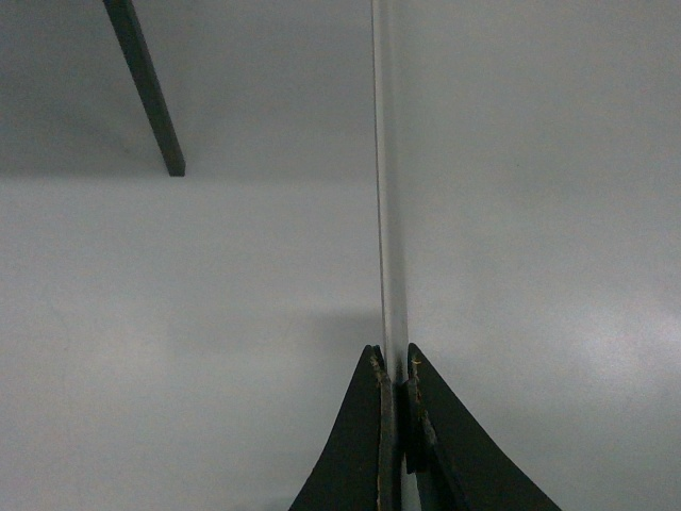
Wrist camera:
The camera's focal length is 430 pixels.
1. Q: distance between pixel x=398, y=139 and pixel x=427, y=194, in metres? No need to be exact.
0.02
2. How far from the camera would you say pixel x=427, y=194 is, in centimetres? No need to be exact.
13
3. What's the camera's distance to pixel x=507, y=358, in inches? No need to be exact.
4
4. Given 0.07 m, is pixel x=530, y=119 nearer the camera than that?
no
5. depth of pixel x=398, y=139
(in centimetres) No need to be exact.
14
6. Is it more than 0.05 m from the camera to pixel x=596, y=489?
yes
